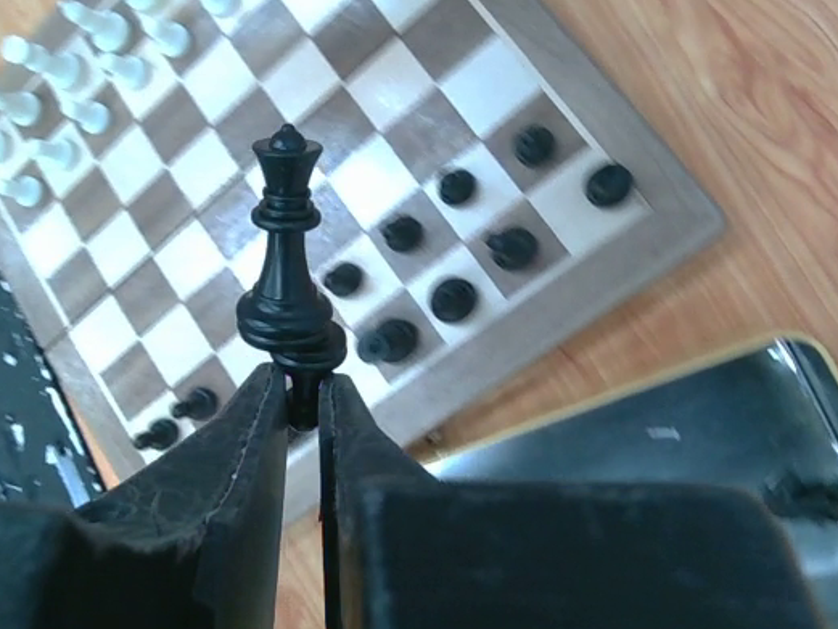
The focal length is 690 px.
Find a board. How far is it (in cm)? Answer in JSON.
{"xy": [386, 44], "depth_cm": 29.6}
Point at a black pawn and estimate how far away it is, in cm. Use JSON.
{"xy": [610, 184], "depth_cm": 25.8}
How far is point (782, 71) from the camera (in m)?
0.266
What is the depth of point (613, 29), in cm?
28.8
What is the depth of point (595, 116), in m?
0.267
